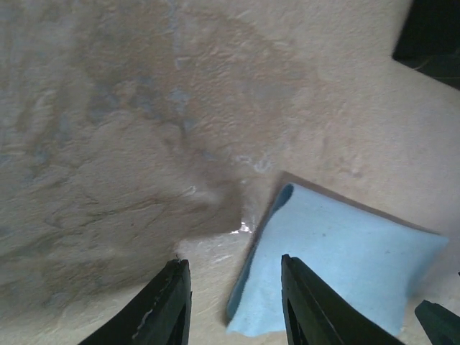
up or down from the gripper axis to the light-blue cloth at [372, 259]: Down.
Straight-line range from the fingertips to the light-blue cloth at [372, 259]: 0.093 m.
